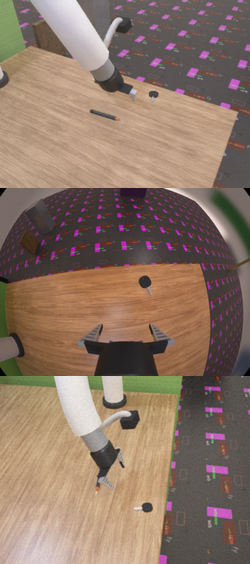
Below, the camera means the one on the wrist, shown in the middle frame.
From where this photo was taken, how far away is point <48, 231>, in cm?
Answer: Estimated at 123.8 cm.
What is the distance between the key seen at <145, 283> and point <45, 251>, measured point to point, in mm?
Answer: Around 1791 mm, point to point.
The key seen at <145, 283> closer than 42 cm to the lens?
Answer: Yes
